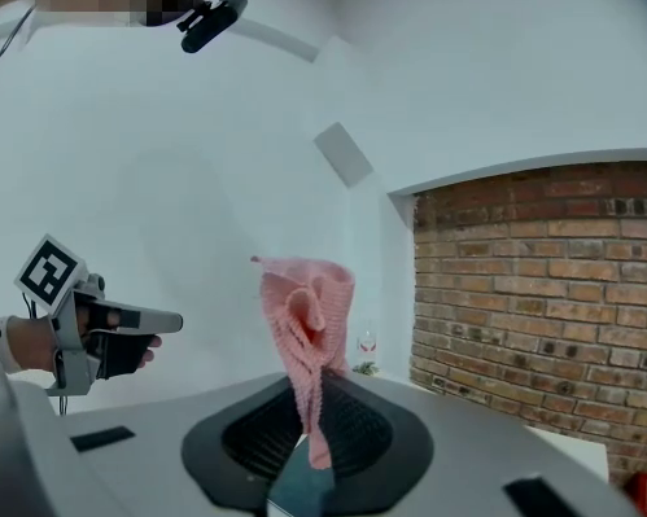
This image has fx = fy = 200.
The range from the camera to the surface at (359, 112) is 66.2cm.
The distance between the lens and the surface at (250, 338) is 52.9cm.
Checking the surface at (336, 240) against the surface at (171, 235), the one with less depth is the surface at (171, 235).
The distance separating the surface at (250, 338) and the surface at (171, 235) is roughly 36.6cm.
